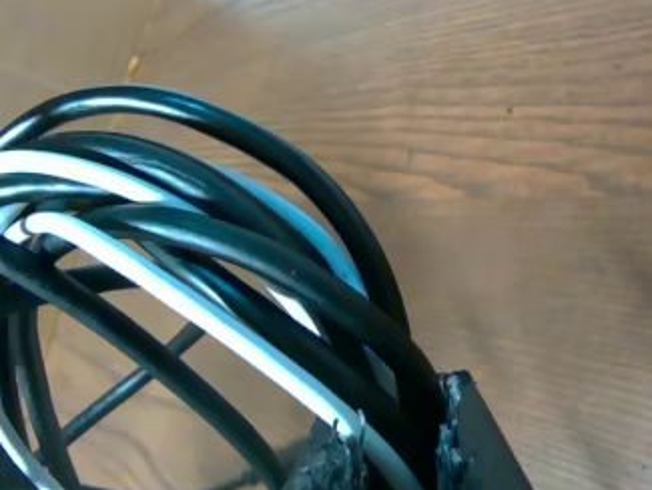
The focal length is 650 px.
Query: Depth to point x=568, y=219, please.
(A) 0.31 m
(B) 0.19 m
Result: (A) 0.31 m
Query: depth from camera for point x=494, y=370
(A) 0.64 m
(B) 0.33 m
Result: (B) 0.33 m
Query: which is nearer, point x=386, y=169 or point x=602, y=9
(A) point x=602, y=9
(B) point x=386, y=169
Result: (A) point x=602, y=9
Query: Say the depth of point x=572, y=430.
(A) 0.29 m
(B) 0.15 m
Result: (A) 0.29 m
Query: How far does point x=438, y=115 lie from the point of view of this shot?
(A) 0.19 m
(B) 0.88 m
(C) 0.41 m
Result: (C) 0.41 m
Query: Please report the distance between the lens and point x=474, y=31.
(A) 0.19 m
(B) 0.04 m
(C) 0.09 m
(D) 0.40 m
Result: (D) 0.40 m
